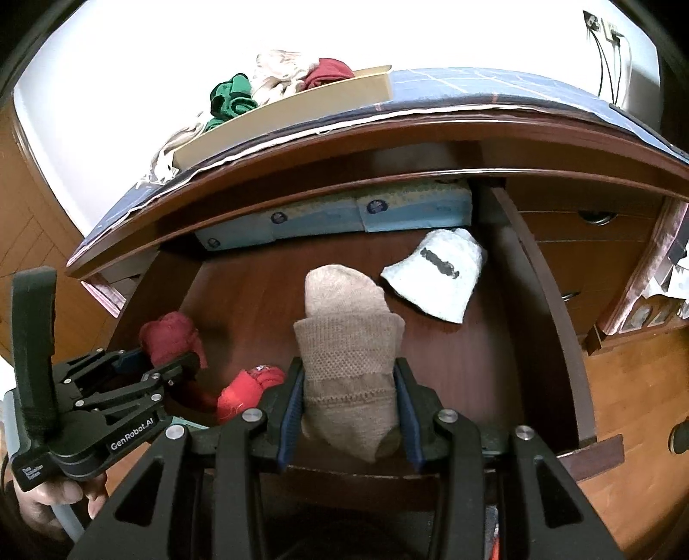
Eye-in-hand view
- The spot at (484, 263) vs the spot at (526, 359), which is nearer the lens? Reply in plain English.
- Pretty sure it's the spot at (526, 359).
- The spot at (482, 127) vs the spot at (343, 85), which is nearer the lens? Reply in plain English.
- Pretty sure it's the spot at (482, 127).
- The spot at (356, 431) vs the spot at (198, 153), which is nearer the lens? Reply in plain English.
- Pretty sure it's the spot at (356, 431).
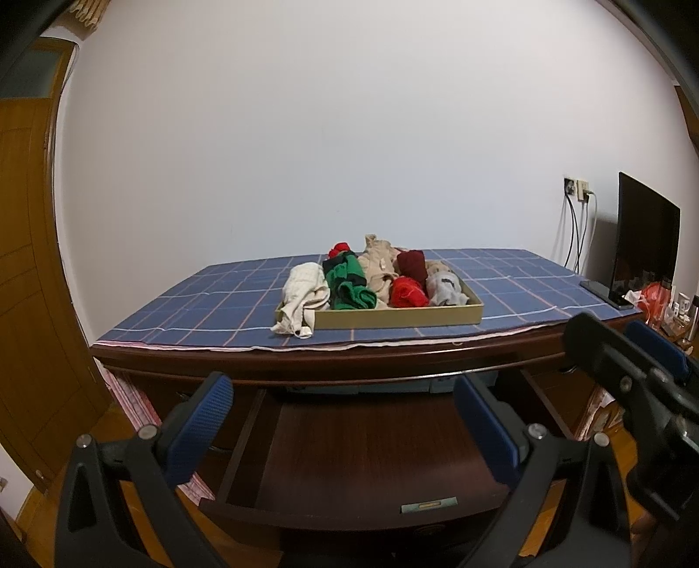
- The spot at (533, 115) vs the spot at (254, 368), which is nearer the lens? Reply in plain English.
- Pretty sure it's the spot at (254, 368).
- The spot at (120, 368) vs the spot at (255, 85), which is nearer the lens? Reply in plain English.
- Pretty sure it's the spot at (120, 368).
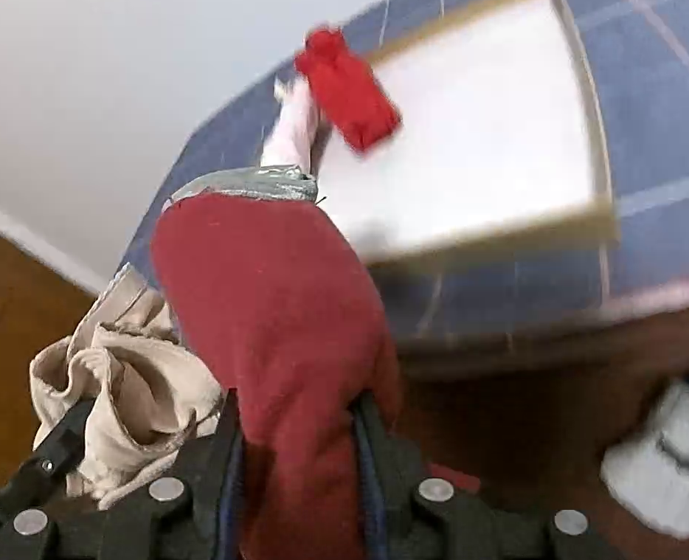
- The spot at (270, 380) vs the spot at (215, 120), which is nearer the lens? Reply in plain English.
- Pretty sure it's the spot at (270, 380).
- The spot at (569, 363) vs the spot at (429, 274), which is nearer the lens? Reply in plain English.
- Pretty sure it's the spot at (569, 363).
